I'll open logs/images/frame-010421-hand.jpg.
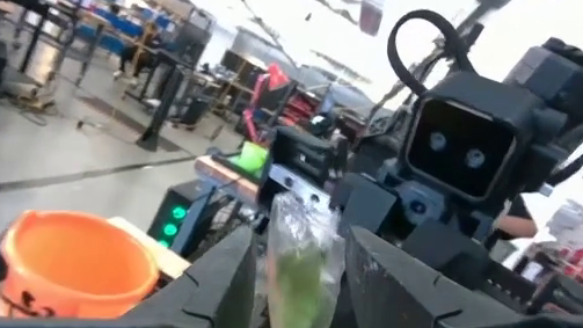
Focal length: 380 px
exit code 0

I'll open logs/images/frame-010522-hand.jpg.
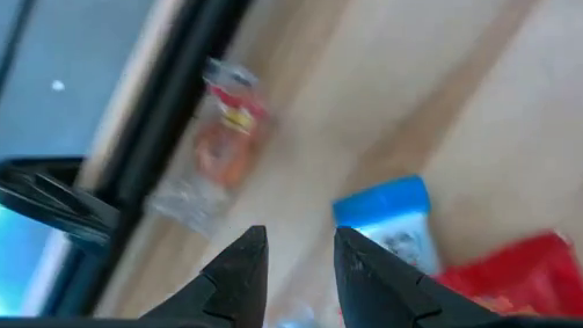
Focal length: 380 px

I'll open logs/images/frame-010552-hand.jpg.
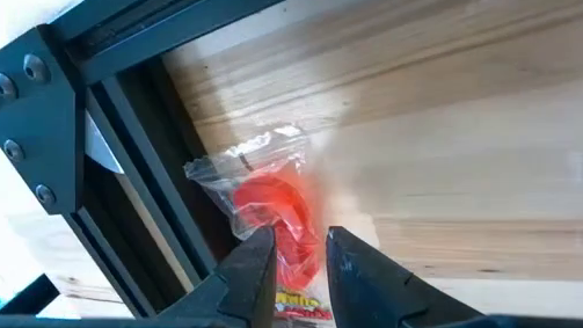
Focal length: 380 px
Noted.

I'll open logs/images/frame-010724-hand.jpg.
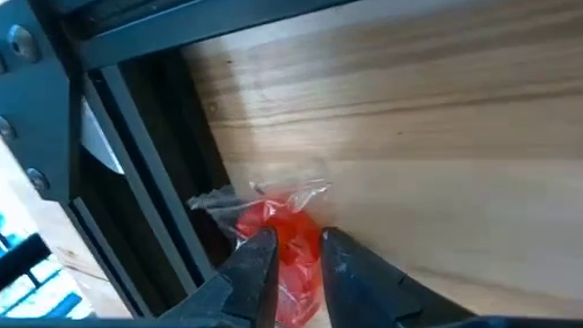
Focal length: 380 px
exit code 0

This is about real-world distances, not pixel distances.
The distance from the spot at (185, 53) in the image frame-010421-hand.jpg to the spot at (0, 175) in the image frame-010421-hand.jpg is 3.2 m.
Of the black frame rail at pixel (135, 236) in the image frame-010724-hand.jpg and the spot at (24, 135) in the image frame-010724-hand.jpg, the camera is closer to the spot at (24, 135) in the image frame-010724-hand.jpg.
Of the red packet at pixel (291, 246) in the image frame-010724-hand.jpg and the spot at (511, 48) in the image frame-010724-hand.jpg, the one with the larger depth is the red packet at pixel (291, 246) in the image frame-010724-hand.jpg.
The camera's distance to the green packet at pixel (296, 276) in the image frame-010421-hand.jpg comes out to 0.1 m.
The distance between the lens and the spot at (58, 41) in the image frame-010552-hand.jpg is 0.1 m.
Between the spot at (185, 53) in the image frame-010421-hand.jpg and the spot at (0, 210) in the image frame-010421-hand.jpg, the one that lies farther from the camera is the spot at (185, 53) in the image frame-010421-hand.jpg.
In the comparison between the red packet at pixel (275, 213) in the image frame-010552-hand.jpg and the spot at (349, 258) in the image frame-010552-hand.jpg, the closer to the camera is the spot at (349, 258) in the image frame-010552-hand.jpg.
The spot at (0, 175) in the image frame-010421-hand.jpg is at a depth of 2.2 m.
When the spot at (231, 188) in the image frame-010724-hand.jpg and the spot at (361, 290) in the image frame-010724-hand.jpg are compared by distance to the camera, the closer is the spot at (361, 290) in the image frame-010724-hand.jpg.
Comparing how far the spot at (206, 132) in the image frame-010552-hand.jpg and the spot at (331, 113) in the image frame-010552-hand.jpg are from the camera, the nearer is the spot at (331, 113) in the image frame-010552-hand.jpg.
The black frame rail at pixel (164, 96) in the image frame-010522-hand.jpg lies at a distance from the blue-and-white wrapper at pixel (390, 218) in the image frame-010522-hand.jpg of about 0.1 m.
